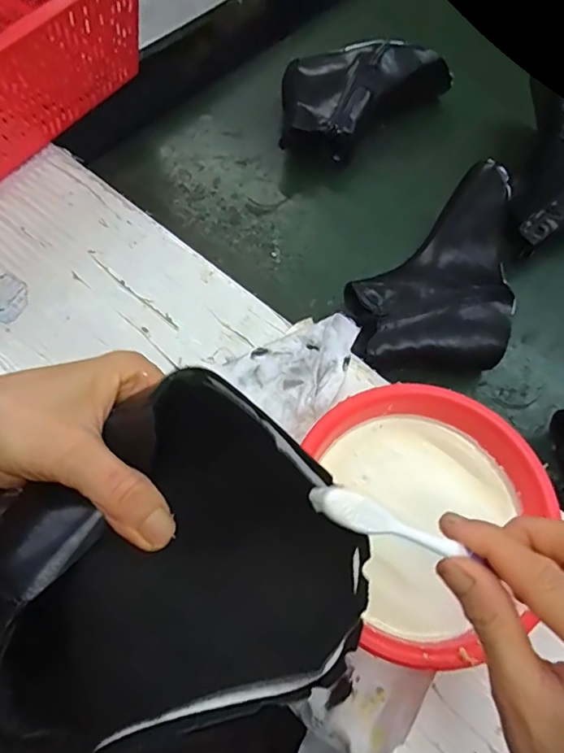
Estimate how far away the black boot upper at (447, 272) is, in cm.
54.7
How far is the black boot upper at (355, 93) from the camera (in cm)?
66.4
